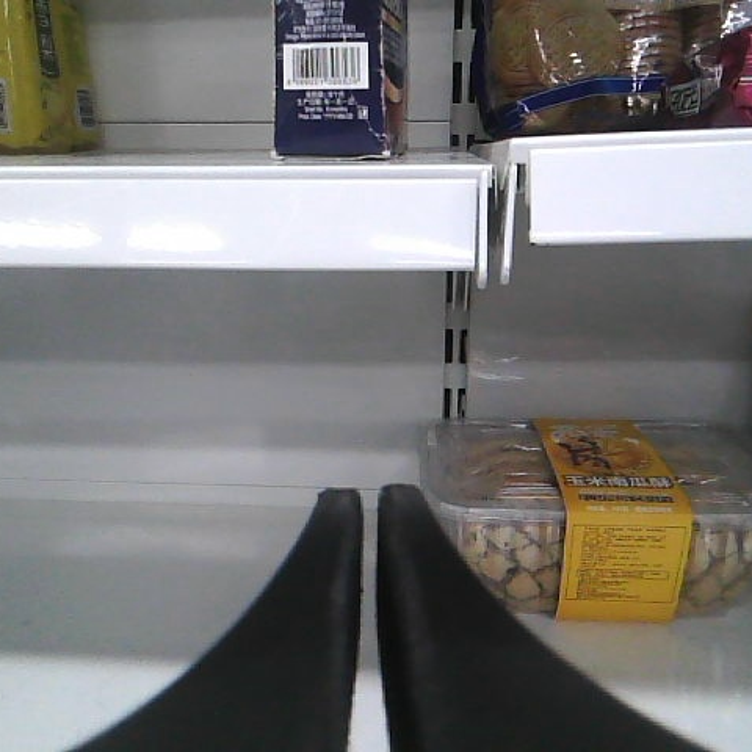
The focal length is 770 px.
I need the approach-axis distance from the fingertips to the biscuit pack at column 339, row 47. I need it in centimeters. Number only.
20.0
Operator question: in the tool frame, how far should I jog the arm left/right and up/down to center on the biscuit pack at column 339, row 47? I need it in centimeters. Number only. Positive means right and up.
(-0.8, 7.3)
